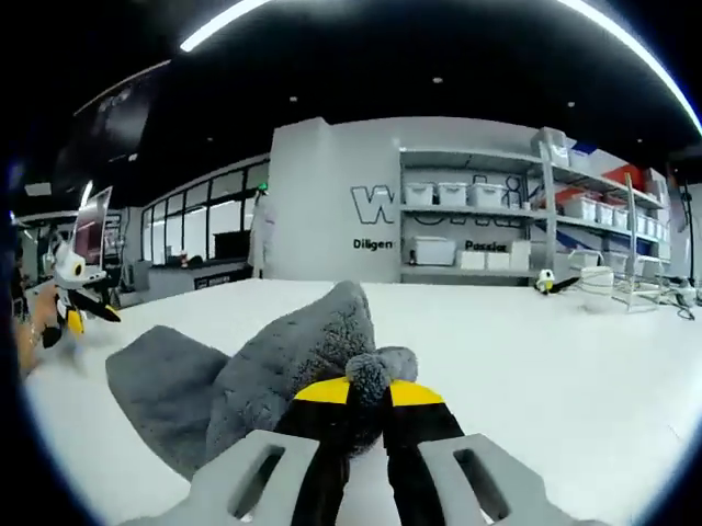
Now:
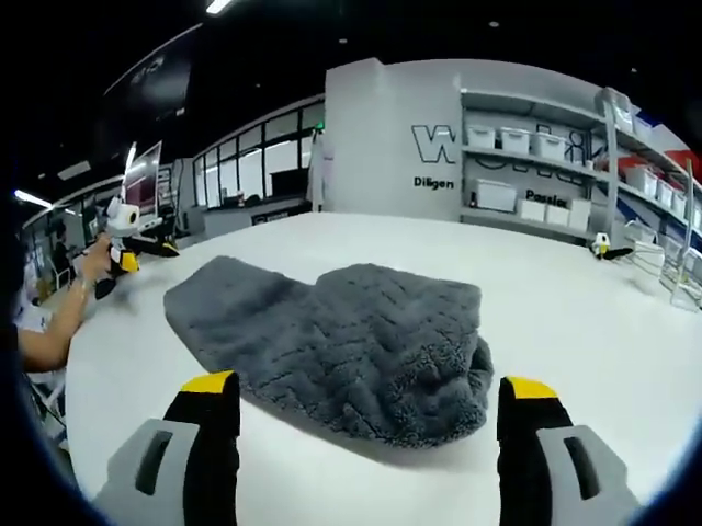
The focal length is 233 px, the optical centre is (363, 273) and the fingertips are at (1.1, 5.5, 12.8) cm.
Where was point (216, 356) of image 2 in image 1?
[157, 433]
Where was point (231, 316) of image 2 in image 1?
[171, 392]
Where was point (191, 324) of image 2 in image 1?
[133, 399]
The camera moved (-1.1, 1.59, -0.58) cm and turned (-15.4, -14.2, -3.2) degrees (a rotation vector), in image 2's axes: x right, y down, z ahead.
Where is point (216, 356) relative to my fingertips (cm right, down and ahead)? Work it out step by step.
Match in image 1: (157, 433)
Lens distortion: too large to triangulate
Estimated depth: about 17.9 cm
Right of the camera: about -14.0 cm
Down from the camera: about 8.0 cm
From the fingertips = (right, down, depth) - fingertips = (-14.0, 8.0, 17.9) - (1.1, 5.5, 12.8) = (-15.1, 2.5, 5.1) cm
Would closing now pinch that exact spot? no
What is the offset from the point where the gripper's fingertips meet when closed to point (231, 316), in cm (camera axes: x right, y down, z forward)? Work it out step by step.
Match in image 1: (171, 392)
Lens distortion: too large to triangulate
Estimated depth: about 22.5 cm
Right of the camera: about -14.6 cm
Down from the camera: about 4.8 cm
From the fingertips = (right, down, depth) - fingertips = (-14.6, 4.8, 22.5) - (1.1, 5.5, 12.8) = (-15.7, -0.7, 9.7) cm
Would closing now pinch that exact spot? no
